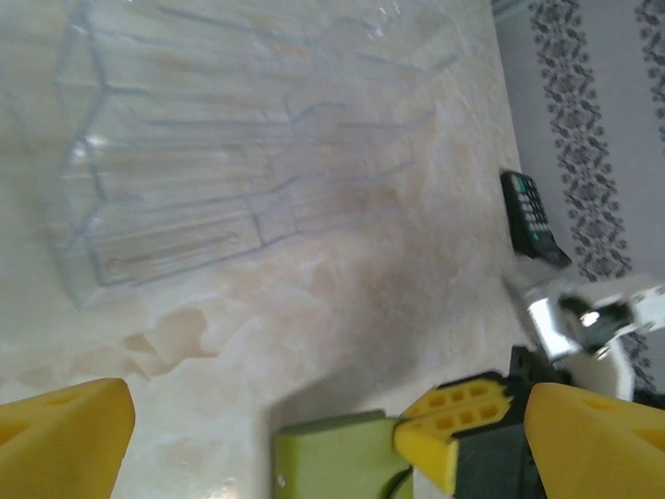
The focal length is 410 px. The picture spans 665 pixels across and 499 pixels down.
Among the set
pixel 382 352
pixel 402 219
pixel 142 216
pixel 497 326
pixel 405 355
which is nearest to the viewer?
pixel 142 216

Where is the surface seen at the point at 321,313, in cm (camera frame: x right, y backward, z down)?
(-0.3, -25.9, 3.8)

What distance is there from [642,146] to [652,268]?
0.18 meters

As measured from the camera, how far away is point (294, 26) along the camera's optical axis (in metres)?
0.28

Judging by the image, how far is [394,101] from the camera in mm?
370

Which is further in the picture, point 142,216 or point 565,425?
point 142,216

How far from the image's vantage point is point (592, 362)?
18.9cm

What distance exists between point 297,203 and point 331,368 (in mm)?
106

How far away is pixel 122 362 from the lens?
6.62 inches

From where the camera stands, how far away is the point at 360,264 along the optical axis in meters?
0.29

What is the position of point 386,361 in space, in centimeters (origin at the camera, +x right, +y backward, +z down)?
(4.4, -30.1, 8.0)

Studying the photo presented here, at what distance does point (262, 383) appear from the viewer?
21.8 cm

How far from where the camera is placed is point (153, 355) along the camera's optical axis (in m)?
0.18

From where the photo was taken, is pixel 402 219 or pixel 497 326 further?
pixel 497 326

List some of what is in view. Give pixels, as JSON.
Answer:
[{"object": "clear plastic tray", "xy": [208, 156]}]

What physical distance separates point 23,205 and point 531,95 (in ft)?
2.46

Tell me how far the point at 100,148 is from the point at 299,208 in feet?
0.39

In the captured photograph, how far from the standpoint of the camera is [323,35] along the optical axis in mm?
306
